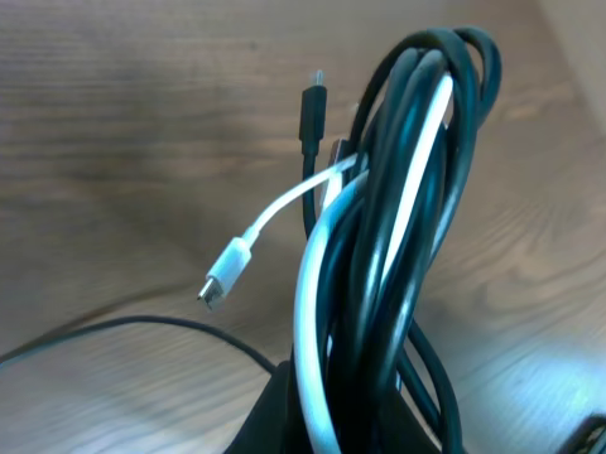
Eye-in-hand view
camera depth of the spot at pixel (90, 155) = 29.3 cm
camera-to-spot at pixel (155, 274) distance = 29.2 cm
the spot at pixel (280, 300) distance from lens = 32.9 cm
